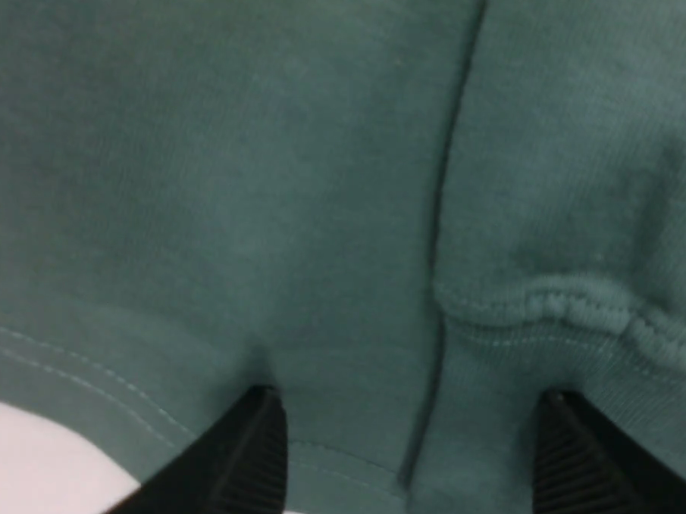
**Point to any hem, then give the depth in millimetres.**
<139, 408>, 126 mm

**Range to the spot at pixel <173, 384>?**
120 mm

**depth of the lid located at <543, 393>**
lid not visible

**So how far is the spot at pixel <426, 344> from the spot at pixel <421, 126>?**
36 mm

